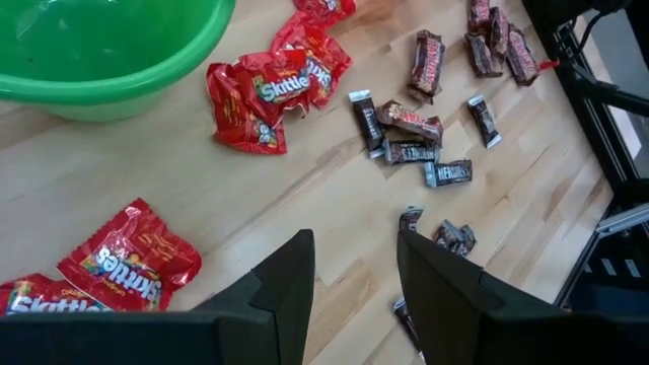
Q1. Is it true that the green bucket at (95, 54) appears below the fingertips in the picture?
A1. No.

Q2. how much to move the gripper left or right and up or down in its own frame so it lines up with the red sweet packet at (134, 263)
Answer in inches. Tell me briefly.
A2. Go 6.0 in to the left and 3.2 in down.

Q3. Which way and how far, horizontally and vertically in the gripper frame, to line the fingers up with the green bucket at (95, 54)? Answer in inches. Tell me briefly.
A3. Shift 7.6 in to the left and 2.6 in up.

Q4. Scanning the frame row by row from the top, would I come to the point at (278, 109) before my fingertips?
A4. Yes.

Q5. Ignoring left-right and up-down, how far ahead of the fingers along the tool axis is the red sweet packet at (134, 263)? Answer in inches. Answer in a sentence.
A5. Along the gripper's pointing direction, the red sweet packet at (134, 263) lies ahead of the fingertips by 4.3 in.

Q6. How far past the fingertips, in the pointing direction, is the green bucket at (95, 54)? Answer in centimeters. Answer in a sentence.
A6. The green bucket at (95, 54) lies ahead of the gripper tips, along the gripper axis, by 17.9 cm.

